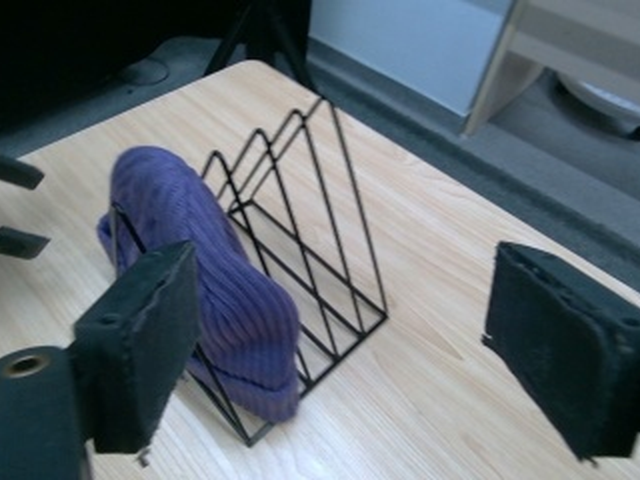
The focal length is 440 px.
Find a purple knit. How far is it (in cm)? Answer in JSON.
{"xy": [167, 199], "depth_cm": 23.3}
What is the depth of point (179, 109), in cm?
56.3
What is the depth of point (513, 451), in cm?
32.2
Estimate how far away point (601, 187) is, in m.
1.38
